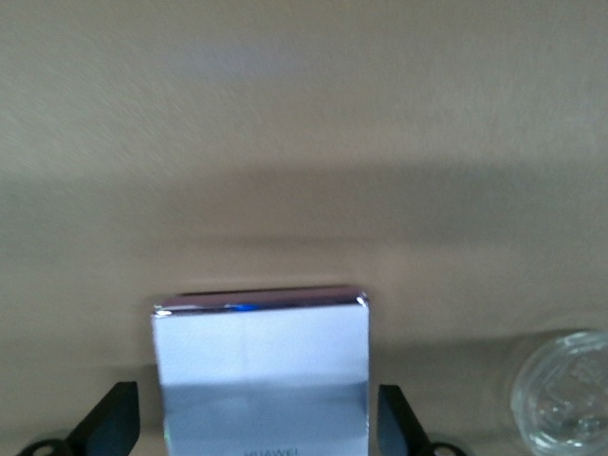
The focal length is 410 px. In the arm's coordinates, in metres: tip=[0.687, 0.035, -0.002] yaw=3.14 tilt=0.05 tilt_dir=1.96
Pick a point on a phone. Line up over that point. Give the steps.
Phone: pixel (261, 391)
Where the gripper would land: (262, 395)
Offset right in the image ~ 0.000 m
Offset up in the image ~ 0.007 m
Image right, in the arm's axes = (cos(yaw), sin(yaw)) = (cos(3.14), sin(3.14)) = (-1.000, 0.002)
Image up, in the arm's axes = (-sin(yaw), cos(yaw)) = (-0.002, -1.000)
Move = offset right * image right + offset up * image up = 0.000 * (-1.000, 0.002) + 0.007 * (-0.002, -1.000) = (0.000, -0.007) m
Goal = tip + move = (0.687, 0.035) + (0.000, -0.007) = (0.687, 0.028) m
Length of the move = sqrt(0.000**2 + (-0.007)**2) = 0.007 m
Lined up before the move (within 0.02 m)? 0.007 < 0.02, so yes
